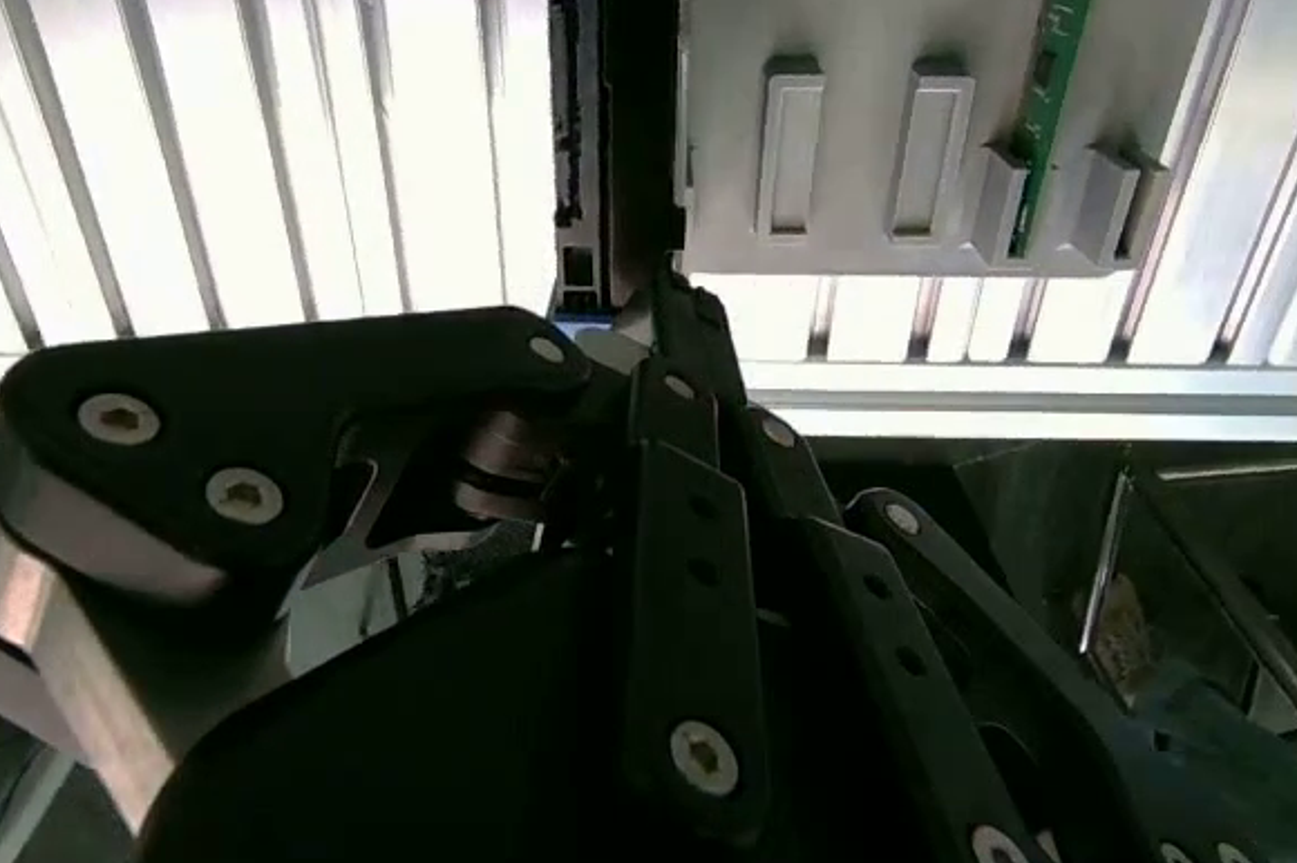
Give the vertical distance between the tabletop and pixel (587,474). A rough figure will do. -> 220 mm
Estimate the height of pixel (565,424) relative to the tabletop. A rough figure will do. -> 216 mm
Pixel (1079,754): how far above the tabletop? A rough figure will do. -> 249 mm
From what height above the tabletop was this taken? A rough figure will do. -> 307 mm
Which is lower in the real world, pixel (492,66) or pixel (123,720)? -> pixel (492,66)
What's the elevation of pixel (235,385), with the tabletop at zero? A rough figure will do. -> 237 mm
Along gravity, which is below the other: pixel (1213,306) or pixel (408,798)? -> pixel (1213,306)
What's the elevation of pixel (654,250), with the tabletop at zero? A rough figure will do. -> 155 mm
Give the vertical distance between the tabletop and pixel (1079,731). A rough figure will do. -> 246 mm
